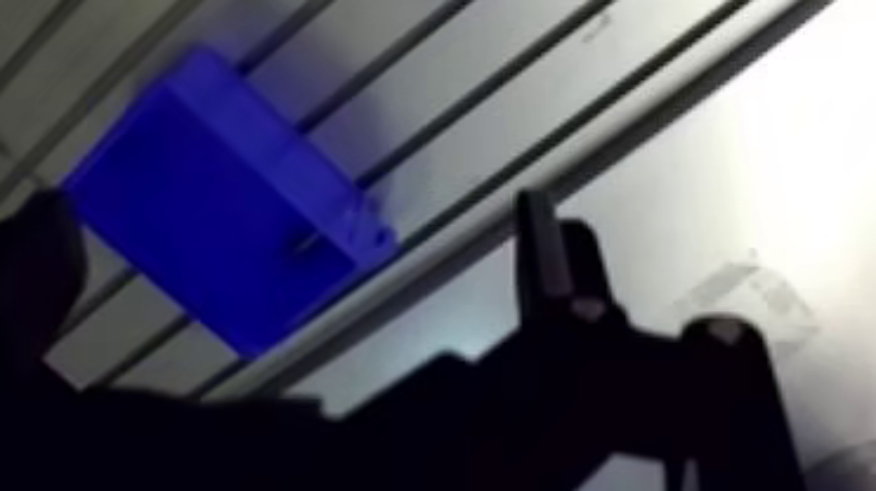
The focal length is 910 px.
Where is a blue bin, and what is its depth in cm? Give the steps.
Location: (208, 190)
Edge pixels: (126, 114), (325, 302)
Size in the image = sqrt((325 - 126)^2 + (302 - 114)^2) = 274 px
True size ≈ 16.7 cm
Distance = focal length * true size / size in the image = 910 * 16.7 / 274 = 55.5 cm
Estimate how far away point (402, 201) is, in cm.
55.1
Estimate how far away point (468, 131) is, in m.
0.532
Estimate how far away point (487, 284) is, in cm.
56.3
